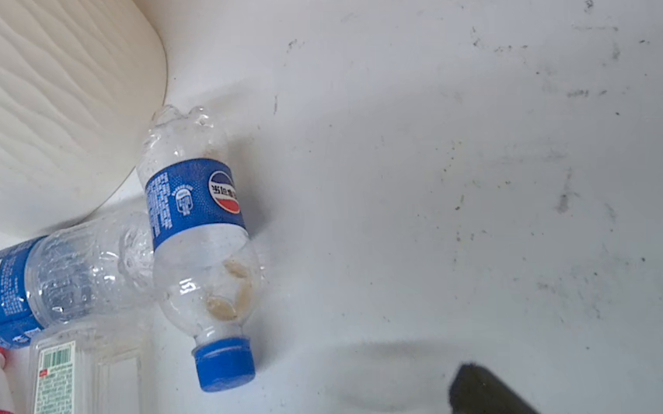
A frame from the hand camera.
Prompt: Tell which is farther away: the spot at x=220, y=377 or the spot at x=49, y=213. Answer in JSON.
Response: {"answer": "spot at x=49, y=213"}

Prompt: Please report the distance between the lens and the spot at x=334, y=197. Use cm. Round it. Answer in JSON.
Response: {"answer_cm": 34}

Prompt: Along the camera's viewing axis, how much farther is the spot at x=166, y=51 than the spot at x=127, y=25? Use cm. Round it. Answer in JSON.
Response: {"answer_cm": 7}

